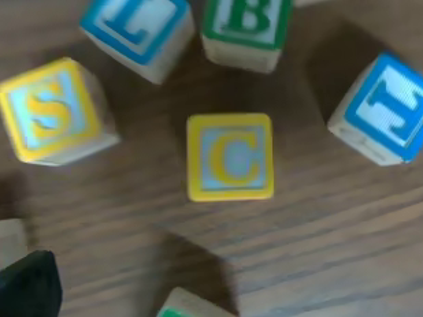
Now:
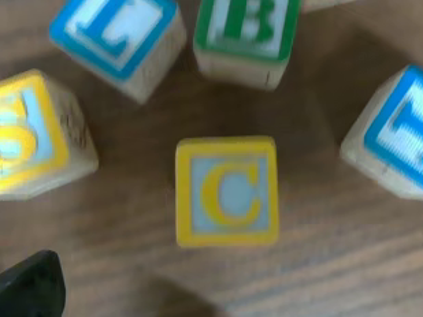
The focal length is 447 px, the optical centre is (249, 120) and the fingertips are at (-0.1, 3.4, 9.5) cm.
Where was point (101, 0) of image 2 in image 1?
out of view
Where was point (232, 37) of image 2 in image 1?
[234, 28]
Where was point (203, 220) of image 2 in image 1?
[210, 180]
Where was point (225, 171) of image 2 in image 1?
[229, 140]
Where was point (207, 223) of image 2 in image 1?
[214, 182]
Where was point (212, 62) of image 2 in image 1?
[218, 49]
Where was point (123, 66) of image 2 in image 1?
[143, 53]
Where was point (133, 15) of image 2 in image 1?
[151, 10]
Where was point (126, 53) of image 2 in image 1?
[145, 42]
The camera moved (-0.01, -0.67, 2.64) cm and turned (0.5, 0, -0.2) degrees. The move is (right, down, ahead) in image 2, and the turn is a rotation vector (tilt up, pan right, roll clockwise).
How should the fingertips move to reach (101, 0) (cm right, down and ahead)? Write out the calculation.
Match in image 1: out of view, so can't triangulate
Depth by eye ≈ 13.7 cm
Right of the camera = (x − centre x) × depth ÷ focal length = (101 − 249) × 13.7 ÷ 447 = -4.5 cm
Down from the camera = (y − centre y) × depth ÷ focal length = (0 − 120) × 13.7 ÷ 447 = -3.7 cm
Offset = (right, down, depth) − fingertips = (-4.5, -3.7, 13.7) − (-0.1, 3.4, 9.5) = (-4.4, -7.1, 4.2) cm
Would closing now pinch that exact spot? no
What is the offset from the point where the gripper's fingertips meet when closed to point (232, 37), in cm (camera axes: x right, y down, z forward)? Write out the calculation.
Match in image 1: (234, 28)
Lens distortion: small
Without the rotation = (234, 28) rotated by (-0.5, 0, 0.2) degrees = (234, 32)
Parallax in y = 32 − 37 = -5 px, too small to triangulate
Depth by eye ≈ 13.7 cm
Right of the camera = (x − centre x) × depth ÷ focal length = (232 − 249) × 13.7 ÷ 447 = -0.5 cm
Down from the camera = (y − centre y) × depth ÷ focal length = (37 − 120) × 13.7 ÷ 447 = -2.5 cm
Offset = (right, down, depth) − fingertips = (-0.5, -2.5, 13.7) − (-0.1, 3.4, 9.5) = (-0.4, -5.9, 4.2) cm
Would closing now pinch that exact spot? no
